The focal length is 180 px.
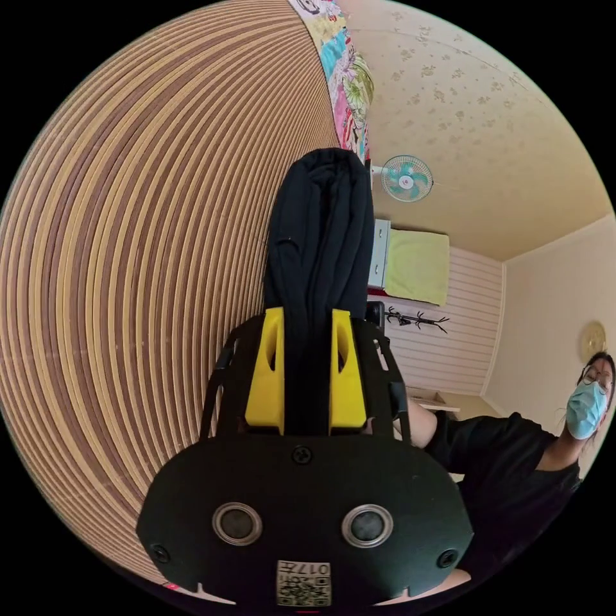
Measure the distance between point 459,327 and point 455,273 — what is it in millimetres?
962

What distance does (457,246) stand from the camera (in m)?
2.450

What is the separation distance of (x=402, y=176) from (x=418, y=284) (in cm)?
177.3

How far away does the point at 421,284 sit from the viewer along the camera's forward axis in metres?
2.438

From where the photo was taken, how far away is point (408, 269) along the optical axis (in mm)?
2493

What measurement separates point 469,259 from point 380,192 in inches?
86.21

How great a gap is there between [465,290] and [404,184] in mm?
2495

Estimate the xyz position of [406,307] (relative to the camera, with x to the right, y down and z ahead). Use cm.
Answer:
(160.5, -12.3, 278.9)

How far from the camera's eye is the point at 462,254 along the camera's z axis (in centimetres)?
248.2

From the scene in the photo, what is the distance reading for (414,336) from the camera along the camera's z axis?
282.3cm

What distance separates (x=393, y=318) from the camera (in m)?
2.765

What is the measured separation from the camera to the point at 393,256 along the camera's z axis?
8.390 feet

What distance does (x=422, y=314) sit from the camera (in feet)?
8.982

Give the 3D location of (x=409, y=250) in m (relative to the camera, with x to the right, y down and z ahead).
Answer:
(1.530, -1.002, 2.474)

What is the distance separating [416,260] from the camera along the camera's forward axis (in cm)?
244.7

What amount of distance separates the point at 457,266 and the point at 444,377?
6.550 feet

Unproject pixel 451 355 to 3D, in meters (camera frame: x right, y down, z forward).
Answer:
(2.490, 0.710, 2.587)
